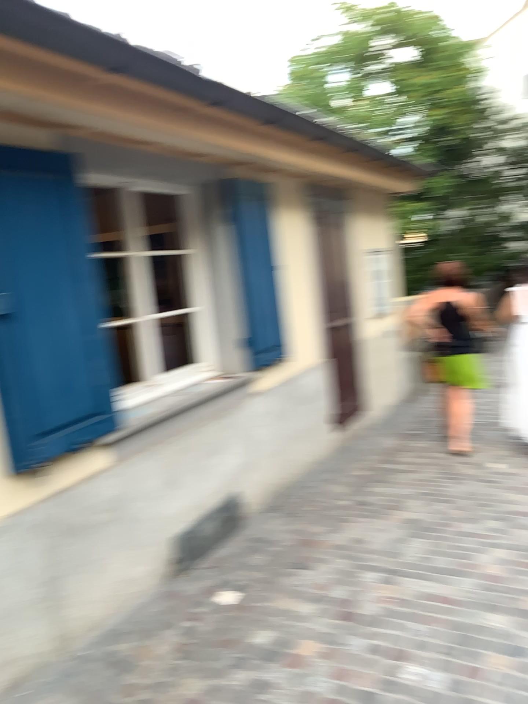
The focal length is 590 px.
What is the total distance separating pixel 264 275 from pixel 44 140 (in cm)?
197

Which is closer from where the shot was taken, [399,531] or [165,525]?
[165,525]

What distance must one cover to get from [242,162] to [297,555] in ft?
8.20

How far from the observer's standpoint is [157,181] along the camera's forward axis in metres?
3.37

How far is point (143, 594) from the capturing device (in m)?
2.91

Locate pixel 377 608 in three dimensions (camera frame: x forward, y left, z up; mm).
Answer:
(2713, -516, -1191)

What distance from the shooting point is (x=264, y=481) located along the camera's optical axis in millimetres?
4160

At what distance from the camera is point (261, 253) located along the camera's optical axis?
4180mm

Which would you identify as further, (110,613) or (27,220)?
(110,613)

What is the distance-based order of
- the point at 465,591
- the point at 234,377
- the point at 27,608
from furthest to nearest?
the point at 234,377
the point at 465,591
the point at 27,608

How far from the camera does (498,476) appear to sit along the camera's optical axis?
4434 millimetres

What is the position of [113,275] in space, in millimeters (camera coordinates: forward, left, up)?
(3301, 856, 421)

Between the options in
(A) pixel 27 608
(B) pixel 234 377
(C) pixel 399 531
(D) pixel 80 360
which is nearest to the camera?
(A) pixel 27 608

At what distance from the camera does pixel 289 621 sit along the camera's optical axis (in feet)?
8.70

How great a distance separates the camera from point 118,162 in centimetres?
296

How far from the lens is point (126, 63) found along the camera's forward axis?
2.30 metres

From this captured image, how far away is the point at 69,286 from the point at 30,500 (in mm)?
903

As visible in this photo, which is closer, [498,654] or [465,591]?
[498,654]

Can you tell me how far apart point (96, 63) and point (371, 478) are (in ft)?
11.4

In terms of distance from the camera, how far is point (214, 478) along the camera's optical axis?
3.58 metres

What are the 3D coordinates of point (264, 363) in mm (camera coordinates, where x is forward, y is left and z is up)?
(4168, 8, -93)

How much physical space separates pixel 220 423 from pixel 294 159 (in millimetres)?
1956

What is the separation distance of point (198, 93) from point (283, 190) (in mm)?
2030
